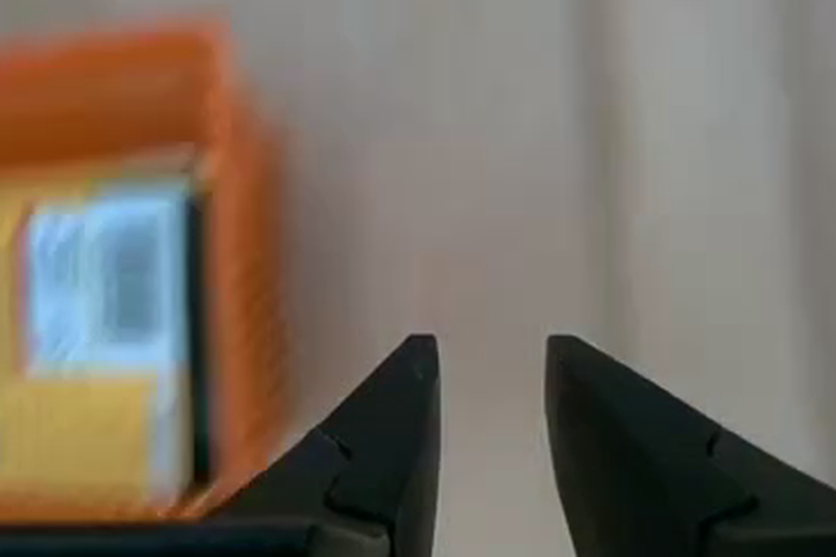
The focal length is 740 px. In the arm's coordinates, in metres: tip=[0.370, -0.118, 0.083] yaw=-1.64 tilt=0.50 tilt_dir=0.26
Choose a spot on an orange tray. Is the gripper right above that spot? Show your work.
Orange tray: at (76, 99)
Spot straight below the gripper: (518, 343)
Gap right in the image ~ -0.100 m
Gap up in the image ~ 0.059 m
Image right, in the arm's axes = (cos(yaw), sin(yaw)) = (cos(-1.64), sin(-1.64)) = (-0.069, -0.998)
Image up, in the arm's axes = (-sin(yaw), cos(yaw)) = (0.998, -0.069)
Move = gap right * image right + gap up * image up = -0.100 * (-0.069, -0.998) + 0.059 * (0.998, -0.069) = (0.066, 0.096) m
New position = tip + move = (0.370, -0.118) + (0.066, 0.096) = (0.436, -0.022) m
Distance to move = sqrt(0.066**2 + 0.096**2) = 0.116 m
Lined up (within 0.02 m)? 0.116 >= 0.02, so no
